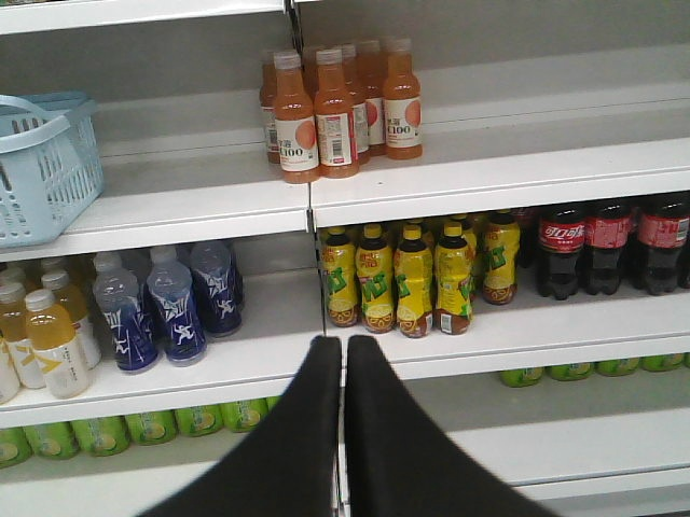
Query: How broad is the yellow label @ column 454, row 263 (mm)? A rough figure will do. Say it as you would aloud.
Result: fifty-four millimetres
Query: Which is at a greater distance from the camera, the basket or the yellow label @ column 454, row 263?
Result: the yellow label
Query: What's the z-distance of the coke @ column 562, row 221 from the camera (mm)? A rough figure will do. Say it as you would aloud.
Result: nine hundred fifty-four millimetres
